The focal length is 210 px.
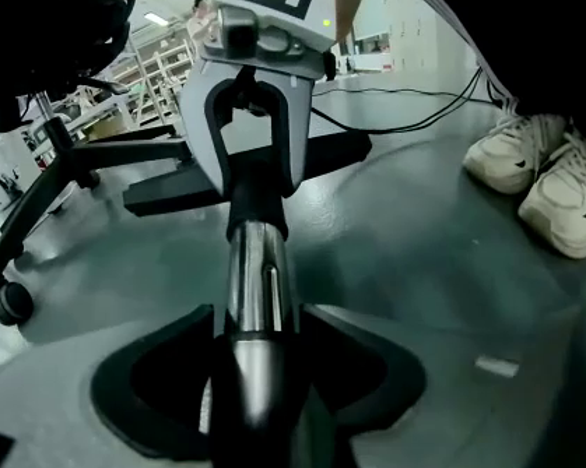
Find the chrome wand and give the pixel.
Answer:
[255,277]

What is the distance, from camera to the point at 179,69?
433.9cm

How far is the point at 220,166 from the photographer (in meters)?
0.149

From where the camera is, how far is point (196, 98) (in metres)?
0.133

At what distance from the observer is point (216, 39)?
0.388 feet

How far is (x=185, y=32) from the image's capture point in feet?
12.376

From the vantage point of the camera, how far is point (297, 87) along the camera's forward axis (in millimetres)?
154

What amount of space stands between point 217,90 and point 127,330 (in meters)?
0.169

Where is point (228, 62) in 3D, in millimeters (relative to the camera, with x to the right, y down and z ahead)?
(-46, -137, 130)

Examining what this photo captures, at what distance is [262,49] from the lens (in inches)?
5.00

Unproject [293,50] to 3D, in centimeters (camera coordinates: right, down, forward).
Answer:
(0.6, -14.6, 13.6)

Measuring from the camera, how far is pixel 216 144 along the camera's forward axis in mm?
145
